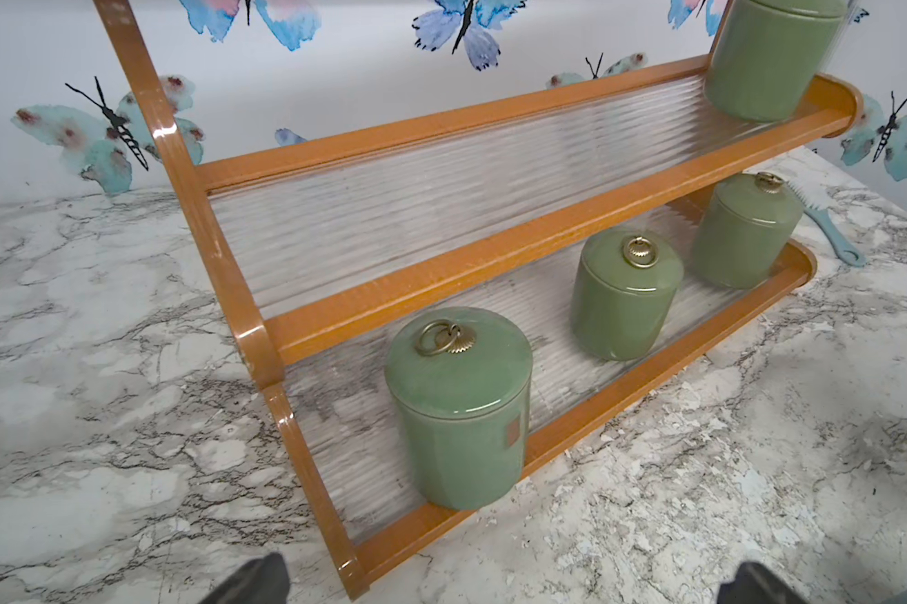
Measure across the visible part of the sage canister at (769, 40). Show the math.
Actual size ~ 7.5 cm
Endpoints: (726, 18), (820, 66)
Apparent size = sqrt((820 - 726)**2 + (66 - 18)**2) = 106 px
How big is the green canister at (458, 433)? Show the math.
Actual size ~ 10.8 cm
Endpoints: (458, 307), (458, 509)
Apparent size = 509 - 307 = 202 px
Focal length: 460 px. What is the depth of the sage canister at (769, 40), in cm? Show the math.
Depth = focal length * actual size / apparent size = 460 * 7.5 / 106 = 32.5 cm
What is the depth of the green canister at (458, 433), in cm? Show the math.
Depth = focal length * actual size / apparent size = 460 * 10.8 / 202 = 24.6 cm
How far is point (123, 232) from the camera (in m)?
0.452
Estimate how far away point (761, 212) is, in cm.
38.2
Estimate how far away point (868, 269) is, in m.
0.516
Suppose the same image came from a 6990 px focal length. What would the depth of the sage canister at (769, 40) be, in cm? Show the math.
Depth = focal length * actual size / apparent size = 6990 * 7.5 / 106 = 494.6 cm
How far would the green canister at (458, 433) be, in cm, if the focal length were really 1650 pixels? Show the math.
Depth = focal length * actual size / apparent size = 1650 * 10.8 / 202 = 88.2 cm
